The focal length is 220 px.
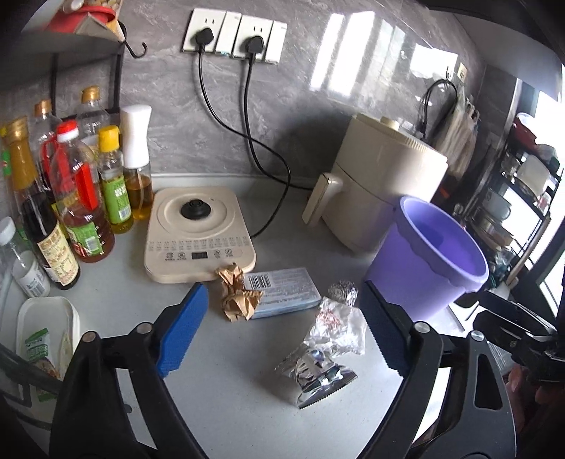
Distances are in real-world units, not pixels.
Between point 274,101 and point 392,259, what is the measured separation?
0.356 meters

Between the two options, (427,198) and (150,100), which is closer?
(150,100)

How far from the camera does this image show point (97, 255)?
0.807 feet

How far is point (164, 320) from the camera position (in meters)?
0.074

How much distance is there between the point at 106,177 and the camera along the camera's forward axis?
0.247m

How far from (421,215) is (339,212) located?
0.164 m

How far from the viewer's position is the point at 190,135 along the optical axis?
366 mm

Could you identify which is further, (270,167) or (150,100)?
(270,167)

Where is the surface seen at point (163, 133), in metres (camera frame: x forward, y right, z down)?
(0.340, -0.224, -0.177)

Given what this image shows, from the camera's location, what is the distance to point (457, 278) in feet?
0.627

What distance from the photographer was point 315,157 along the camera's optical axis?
504 mm

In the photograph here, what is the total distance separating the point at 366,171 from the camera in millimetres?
355

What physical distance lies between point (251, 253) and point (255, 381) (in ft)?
0.615

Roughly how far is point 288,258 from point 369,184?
0.632 ft

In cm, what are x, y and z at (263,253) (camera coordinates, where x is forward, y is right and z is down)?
(36.9, -3.2, 4.6)

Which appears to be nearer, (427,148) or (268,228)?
(427,148)

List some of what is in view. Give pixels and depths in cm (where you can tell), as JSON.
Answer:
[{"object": "clear crinkled wrapper", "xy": [338, 328]}, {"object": "crumpled brown paper", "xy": [237, 293], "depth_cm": 24.2}, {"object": "foil ball", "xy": [343, 292], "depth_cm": 30.2}, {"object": "white tub", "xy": [52, 312]}, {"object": "flat blue box", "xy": [282, 293], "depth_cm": 29.1}, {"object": "cream induction hob", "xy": [198, 232], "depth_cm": 33.3}]

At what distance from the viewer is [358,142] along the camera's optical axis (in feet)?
1.193
